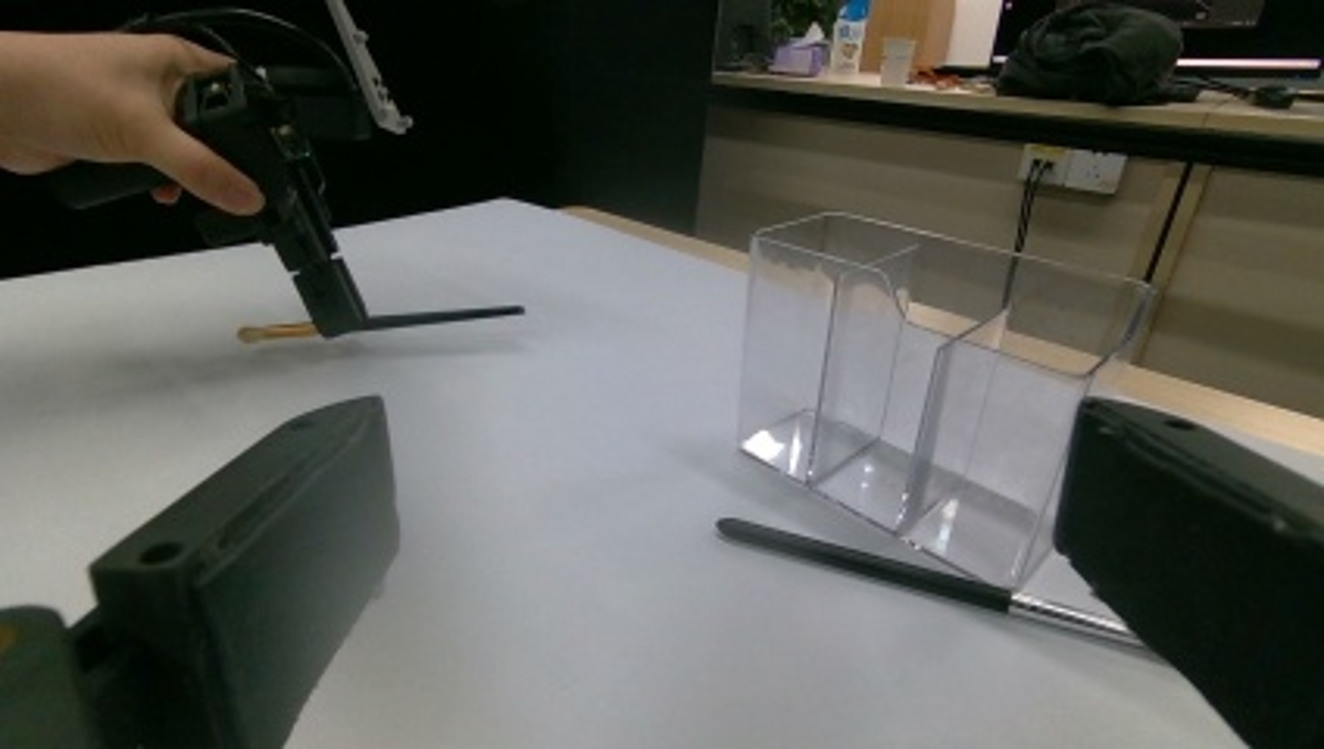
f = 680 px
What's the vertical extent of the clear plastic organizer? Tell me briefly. It stands 9.8 centimetres high.
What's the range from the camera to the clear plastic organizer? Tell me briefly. Roughly 22.7 centimetres.
